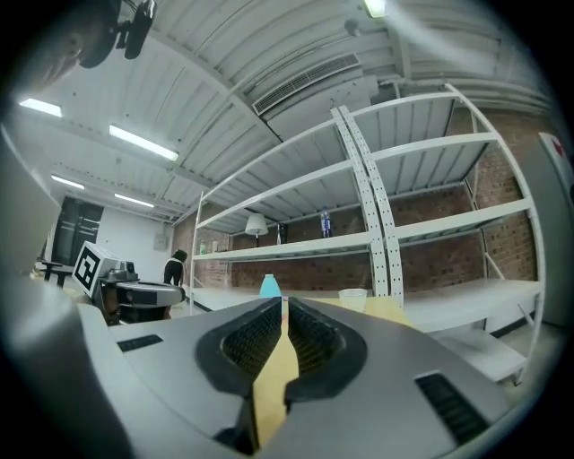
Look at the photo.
As far as I can tell, the surface at (391, 300) is 39 centimetres from the camera.
Of the surface at (165, 209) and the surface at (169, 186), the camera is farther from the surface at (165, 209).
The distance of the surface at (363, 258) from the surface at (248, 242) is about 149 centimetres.
